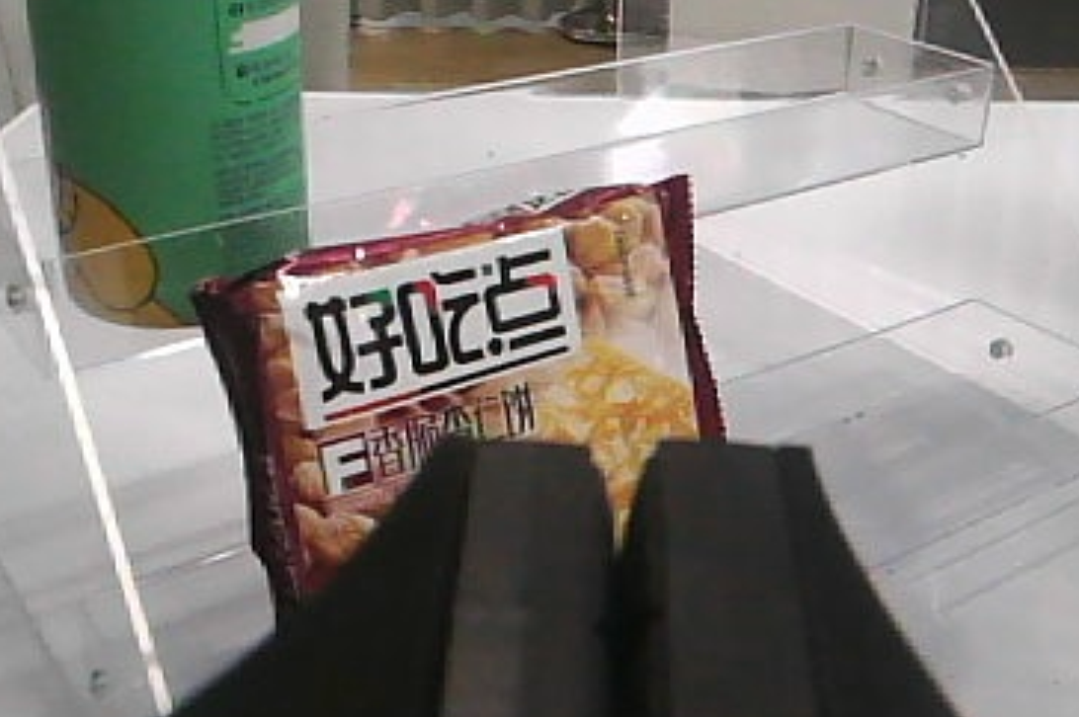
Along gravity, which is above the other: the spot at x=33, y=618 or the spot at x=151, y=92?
The spot at x=151, y=92.

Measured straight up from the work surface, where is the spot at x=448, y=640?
About 21.1 cm.

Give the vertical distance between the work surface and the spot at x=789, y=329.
About 0.0 cm.

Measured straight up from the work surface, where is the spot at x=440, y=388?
About 9.4 cm.

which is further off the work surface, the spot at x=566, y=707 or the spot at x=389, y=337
The spot at x=566, y=707.

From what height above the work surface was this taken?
About 26.6 cm.

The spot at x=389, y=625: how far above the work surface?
About 21.1 cm.

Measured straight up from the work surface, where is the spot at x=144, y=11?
About 18.4 cm.

